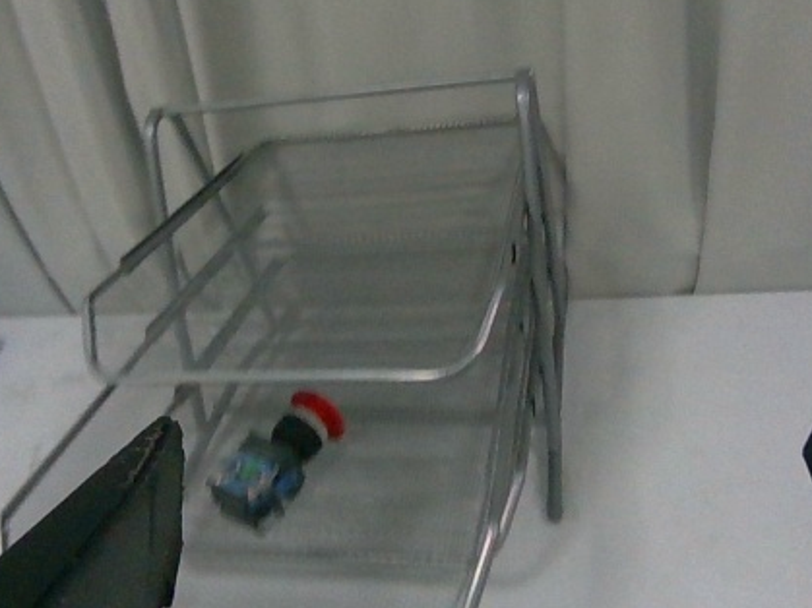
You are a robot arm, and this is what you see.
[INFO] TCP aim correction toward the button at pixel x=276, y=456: 7.9 centimetres to the left, then 23.6 centimetres down
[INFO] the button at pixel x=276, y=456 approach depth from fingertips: 22.8 centimetres
